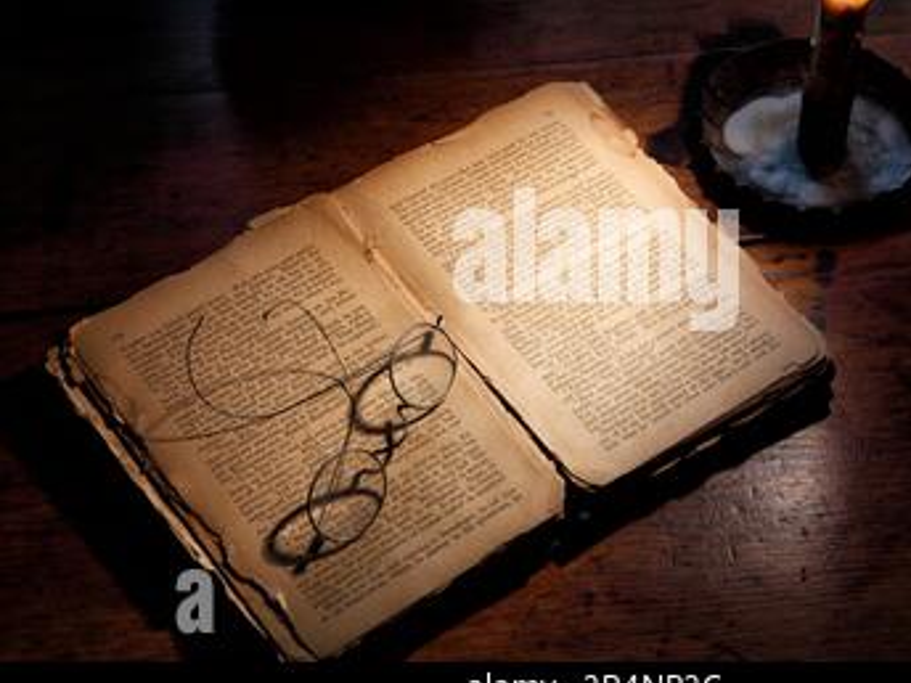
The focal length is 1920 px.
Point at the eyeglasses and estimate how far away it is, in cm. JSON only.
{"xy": [364, 427], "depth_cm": 72.0}
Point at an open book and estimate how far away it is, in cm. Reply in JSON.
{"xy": [425, 366], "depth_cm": 73.2}
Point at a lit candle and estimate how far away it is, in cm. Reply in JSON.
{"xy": [832, 64], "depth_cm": 76.5}
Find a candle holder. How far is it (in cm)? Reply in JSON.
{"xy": [872, 131], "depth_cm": 81.9}
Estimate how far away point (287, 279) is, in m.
0.753
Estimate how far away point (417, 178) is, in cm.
78.3
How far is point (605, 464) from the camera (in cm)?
71.0
